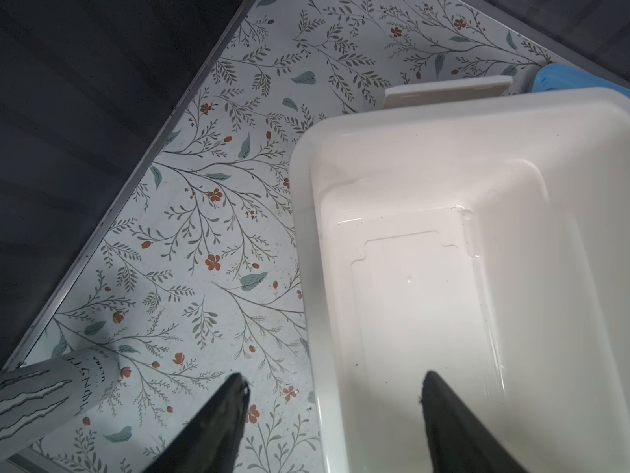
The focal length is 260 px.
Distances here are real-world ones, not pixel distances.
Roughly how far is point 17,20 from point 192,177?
0.538 feet

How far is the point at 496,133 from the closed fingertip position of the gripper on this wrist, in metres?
0.193

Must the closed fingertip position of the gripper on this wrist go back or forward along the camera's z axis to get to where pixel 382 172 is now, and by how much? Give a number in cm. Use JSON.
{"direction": "forward", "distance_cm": 12.6}

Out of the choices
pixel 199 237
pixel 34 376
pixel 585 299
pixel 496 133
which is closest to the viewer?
pixel 496 133

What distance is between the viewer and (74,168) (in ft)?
0.974

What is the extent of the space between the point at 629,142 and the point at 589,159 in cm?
2.9

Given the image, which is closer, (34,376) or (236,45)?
(34,376)

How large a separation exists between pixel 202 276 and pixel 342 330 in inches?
6.87

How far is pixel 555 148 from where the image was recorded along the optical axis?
0.698ft

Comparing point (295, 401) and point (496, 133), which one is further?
point (295, 401)

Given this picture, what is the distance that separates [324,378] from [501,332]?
27.8 cm

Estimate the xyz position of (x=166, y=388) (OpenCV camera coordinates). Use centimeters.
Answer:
(-16.2, 15.7, 30.4)

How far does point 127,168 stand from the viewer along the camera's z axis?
1.134 feet

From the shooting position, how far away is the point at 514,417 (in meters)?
0.295

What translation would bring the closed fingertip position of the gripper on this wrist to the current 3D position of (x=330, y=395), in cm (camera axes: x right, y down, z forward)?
(0.3, 2.8, 4.6)

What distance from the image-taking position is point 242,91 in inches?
13.78

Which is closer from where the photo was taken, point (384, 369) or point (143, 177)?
point (384, 369)

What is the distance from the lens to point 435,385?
8.3cm

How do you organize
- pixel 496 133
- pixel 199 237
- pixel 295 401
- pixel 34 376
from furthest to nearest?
pixel 199 237, pixel 295 401, pixel 34 376, pixel 496 133

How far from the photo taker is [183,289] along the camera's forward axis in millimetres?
319

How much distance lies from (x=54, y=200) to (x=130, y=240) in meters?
0.074

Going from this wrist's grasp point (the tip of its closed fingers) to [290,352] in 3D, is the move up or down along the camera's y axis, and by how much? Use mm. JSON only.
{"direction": "down", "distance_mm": 74}

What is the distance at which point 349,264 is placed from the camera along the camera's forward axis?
0.320 m

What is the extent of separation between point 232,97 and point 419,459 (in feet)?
1.514

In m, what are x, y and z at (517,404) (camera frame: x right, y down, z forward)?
(0.235, 0.181, 0.291)

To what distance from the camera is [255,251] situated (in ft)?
1.060

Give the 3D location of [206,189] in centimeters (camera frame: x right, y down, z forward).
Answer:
(-13.0, -5.4, 33.4)
